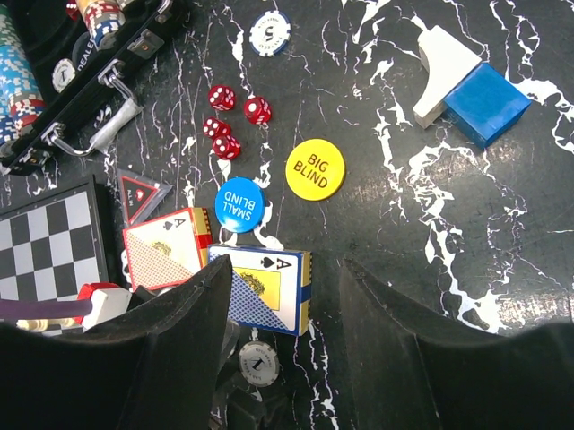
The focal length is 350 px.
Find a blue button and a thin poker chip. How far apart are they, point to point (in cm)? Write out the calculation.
Blue button: at (239, 201), depth ~ 31.5 cm
Thin poker chip: at (270, 36), depth ~ 30.8 cm
Difference in the image plane ~ 14.7 cm
Depth difference = 31.5 - 30.8 = 0.7 cm
Straight-line distance = sqrt(difference in the image plane**2 + depth difference**2) = sqrt(14.7**2 + 0.7**2) = 14.7 cm
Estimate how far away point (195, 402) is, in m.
0.09
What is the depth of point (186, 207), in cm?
34.6
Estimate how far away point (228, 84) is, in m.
0.33
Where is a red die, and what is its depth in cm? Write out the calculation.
Pixel: (221, 96)
Opposite edges: (209, 98), (234, 98)
Span in pixels = 234 - 209 = 25 px
Physical span ~ 2.2 cm
Distance from the camera = focal length * physical span / span in pixels = 350 * 2.2 / 25 = 30.8 cm
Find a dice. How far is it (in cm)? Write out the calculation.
Pixel: (226, 145)
Opposite edges: (213, 147), (239, 147)
Span in pixels = 239 - 213 = 26 px
Physical span ~ 2.4 cm
Distance from the camera = focal length * physical span / span in pixels = 350 * 2.4 / 26 = 32.3 cm
